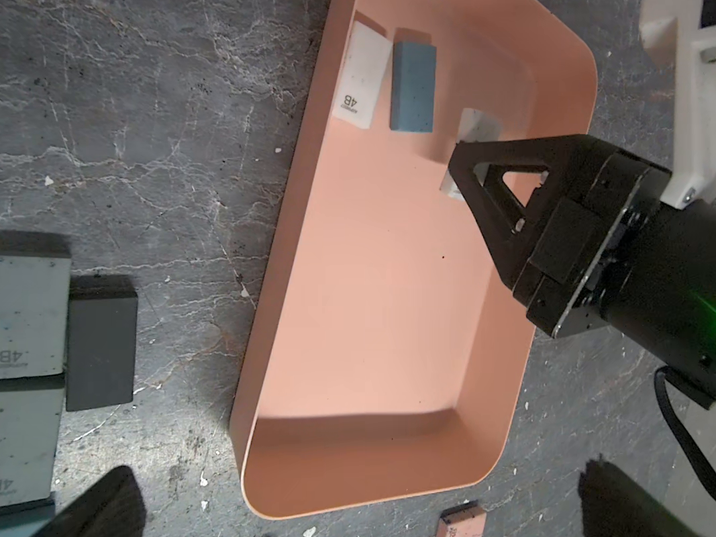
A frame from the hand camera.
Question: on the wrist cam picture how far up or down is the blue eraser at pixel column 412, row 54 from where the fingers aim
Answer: 6.2 centimeters up

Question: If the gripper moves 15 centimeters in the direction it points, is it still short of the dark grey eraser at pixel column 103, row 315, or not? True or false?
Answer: False

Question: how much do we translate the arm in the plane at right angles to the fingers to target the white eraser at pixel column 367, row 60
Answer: 0.2 centimeters to the right and 6.1 centimeters up

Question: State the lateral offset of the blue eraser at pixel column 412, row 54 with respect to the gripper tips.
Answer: 2.6 centimeters to the right

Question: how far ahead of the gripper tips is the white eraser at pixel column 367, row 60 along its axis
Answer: 17.9 centimeters

